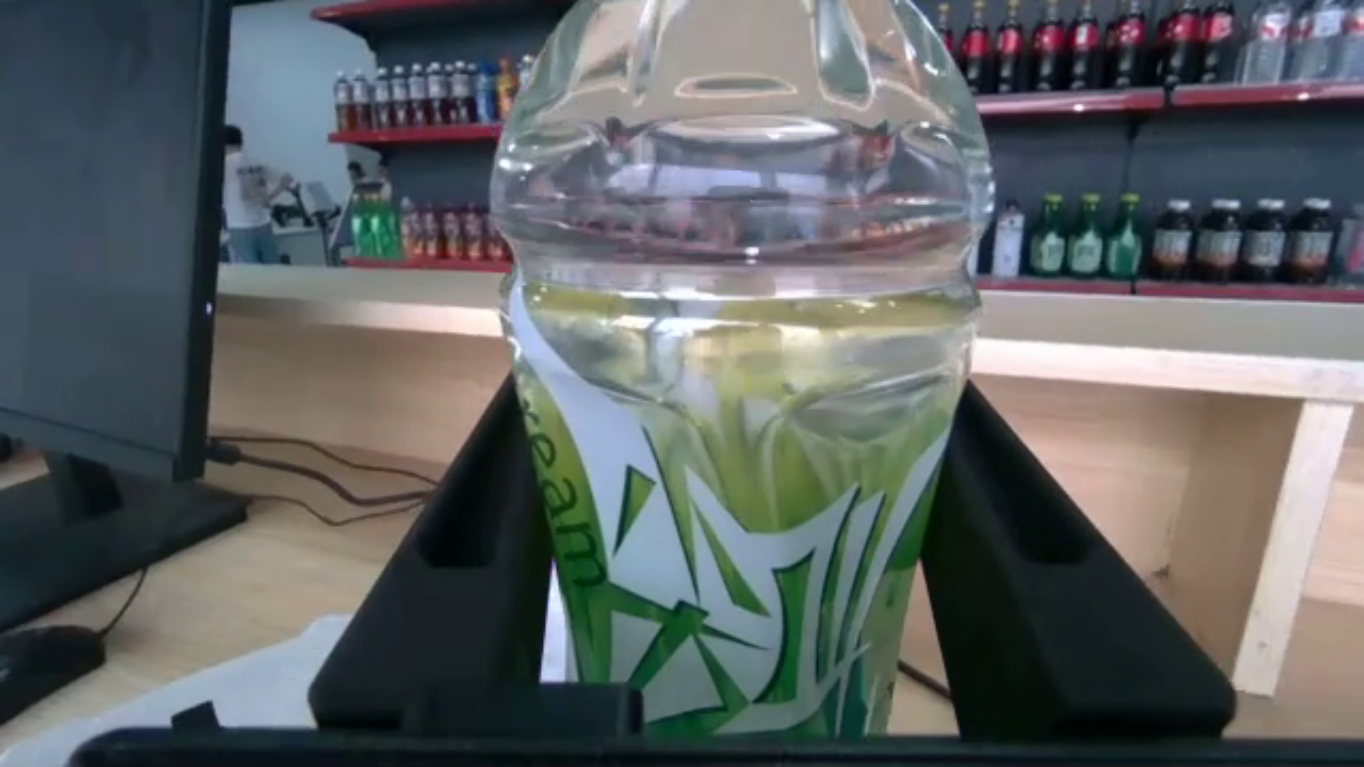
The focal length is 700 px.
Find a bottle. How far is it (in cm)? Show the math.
Location: (1267, 226)
Opposite edges: (1257, 282), (1271, 198)
Size in the image = sqrt((1271 - 1257)**2 + (282 - 198)**2) = 85 px
Real size ~ 19.1 cm
Depth = focal length * real size / size in the image = 700 * 19.1 / 85 = 157.3 cm
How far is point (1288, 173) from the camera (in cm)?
164.7
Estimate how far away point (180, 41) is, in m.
0.337
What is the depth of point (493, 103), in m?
1.989
